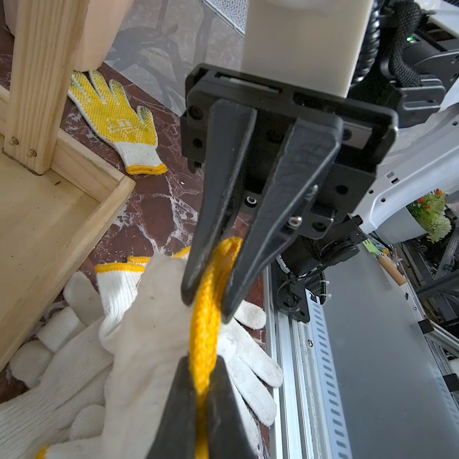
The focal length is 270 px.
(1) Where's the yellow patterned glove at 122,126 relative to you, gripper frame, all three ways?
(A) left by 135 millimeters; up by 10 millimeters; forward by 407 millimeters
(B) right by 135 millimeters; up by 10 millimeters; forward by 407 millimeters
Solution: A
